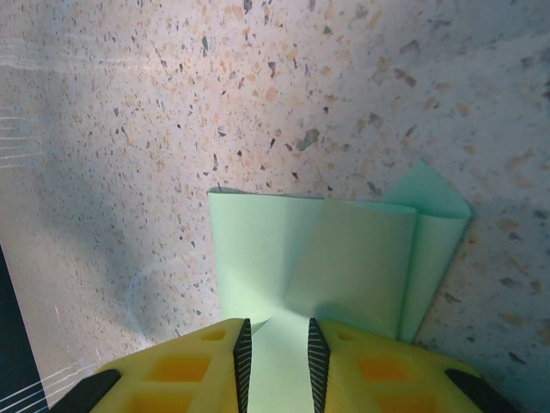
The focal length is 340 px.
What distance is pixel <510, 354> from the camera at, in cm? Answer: About 6.1 centimetres
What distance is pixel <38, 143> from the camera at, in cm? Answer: About 25.8 centimetres
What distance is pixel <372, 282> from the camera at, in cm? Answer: About 7.7 centimetres
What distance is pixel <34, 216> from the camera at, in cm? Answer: About 32.9 centimetres
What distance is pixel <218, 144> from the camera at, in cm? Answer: About 10.6 centimetres
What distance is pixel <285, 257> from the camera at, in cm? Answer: About 9.5 centimetres
